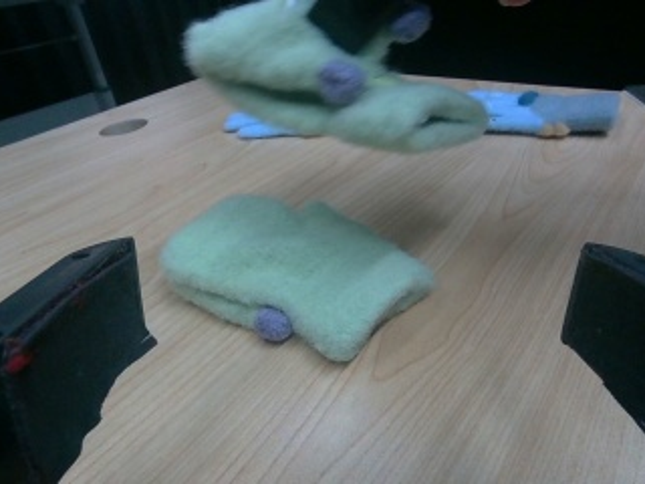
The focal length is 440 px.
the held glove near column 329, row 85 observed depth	6.0 in
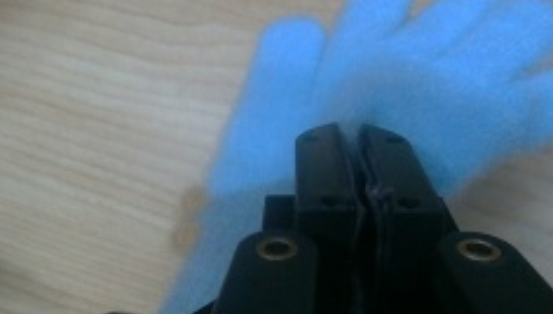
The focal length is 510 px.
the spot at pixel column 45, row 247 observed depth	6.5 in
